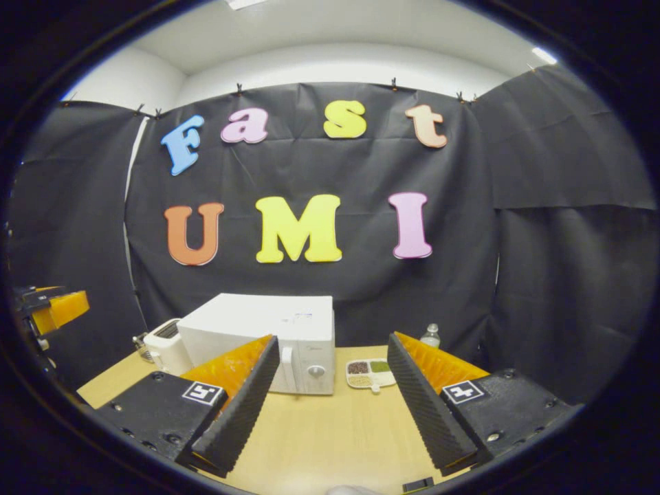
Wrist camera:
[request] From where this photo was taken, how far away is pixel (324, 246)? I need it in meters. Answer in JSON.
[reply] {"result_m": 0.907}
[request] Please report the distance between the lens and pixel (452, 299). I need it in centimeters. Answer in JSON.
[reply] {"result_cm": 88.3}
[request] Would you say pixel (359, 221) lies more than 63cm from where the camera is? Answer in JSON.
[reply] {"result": true}
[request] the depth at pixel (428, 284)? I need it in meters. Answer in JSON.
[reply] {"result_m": 0.889}
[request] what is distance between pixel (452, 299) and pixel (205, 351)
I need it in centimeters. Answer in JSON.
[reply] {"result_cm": 99.7}
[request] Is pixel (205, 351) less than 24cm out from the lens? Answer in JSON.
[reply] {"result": false}
